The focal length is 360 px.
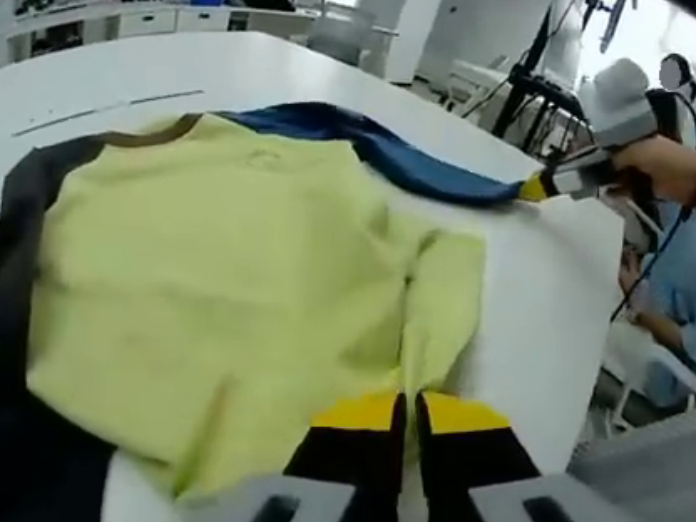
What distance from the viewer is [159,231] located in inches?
8.43

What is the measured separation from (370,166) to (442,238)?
0.475 ft

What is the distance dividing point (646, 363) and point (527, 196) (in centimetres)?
54.9

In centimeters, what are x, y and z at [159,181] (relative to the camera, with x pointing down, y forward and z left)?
(-6.1, 25.4, 15.6)

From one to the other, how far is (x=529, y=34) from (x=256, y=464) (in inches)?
204.15

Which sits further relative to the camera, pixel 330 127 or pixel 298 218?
pixel 330 127

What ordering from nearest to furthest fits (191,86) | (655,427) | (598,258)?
(655,427)
(598,258)
(191,86)

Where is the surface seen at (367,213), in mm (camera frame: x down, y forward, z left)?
(-34, 251, -13)

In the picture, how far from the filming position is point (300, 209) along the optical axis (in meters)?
0.265

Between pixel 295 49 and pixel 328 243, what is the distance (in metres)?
0.826

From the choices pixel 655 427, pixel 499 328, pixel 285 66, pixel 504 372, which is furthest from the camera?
pixel 285 66

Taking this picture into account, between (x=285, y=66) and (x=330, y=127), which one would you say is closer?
(x=330, y=127)

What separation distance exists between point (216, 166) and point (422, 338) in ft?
0.737

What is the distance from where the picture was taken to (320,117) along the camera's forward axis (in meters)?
0.384

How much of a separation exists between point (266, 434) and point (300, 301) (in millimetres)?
82

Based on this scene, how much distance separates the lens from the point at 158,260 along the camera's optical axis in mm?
196

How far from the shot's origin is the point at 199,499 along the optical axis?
11.0 cm

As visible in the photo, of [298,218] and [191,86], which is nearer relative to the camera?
[298,218]

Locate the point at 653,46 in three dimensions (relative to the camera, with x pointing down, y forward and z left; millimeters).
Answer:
(-2639, 2446, -3586)

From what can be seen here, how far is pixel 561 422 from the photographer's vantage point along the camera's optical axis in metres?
0.169

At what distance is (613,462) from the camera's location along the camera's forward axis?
0.129 meters

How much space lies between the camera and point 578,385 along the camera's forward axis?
0.192 meters

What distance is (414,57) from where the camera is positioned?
13.643 feet
